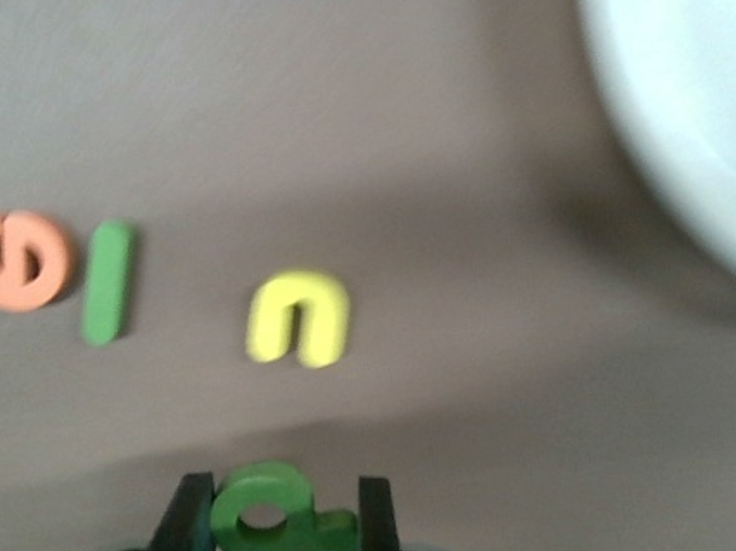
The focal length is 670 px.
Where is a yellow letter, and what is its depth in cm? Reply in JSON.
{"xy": [315, 292], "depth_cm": 17.7}
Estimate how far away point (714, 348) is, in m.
0.19
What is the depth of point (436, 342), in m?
0.19
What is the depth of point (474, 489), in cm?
19.8
